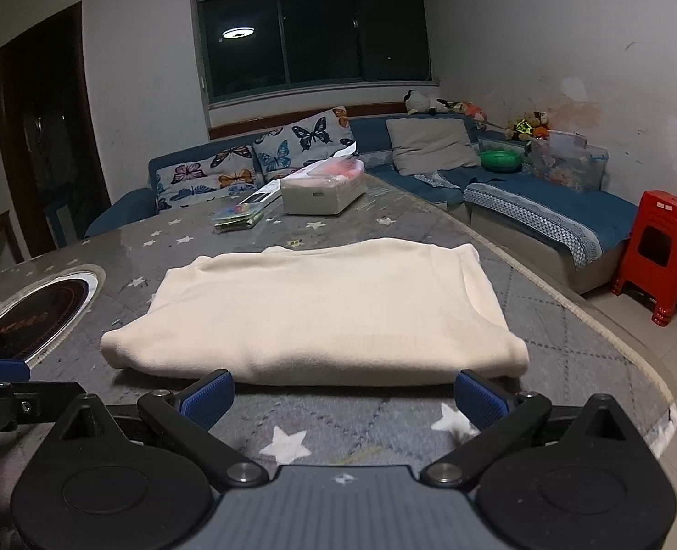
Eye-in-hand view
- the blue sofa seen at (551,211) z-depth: 4.1 ft
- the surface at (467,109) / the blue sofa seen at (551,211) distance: 4.8 ft
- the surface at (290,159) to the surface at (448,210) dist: 3.2 ft
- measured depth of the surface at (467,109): 7.6 ft
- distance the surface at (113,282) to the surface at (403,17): 11.1 ft
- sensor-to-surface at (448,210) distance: 5.6 ft
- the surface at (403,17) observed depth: 8.3 ft
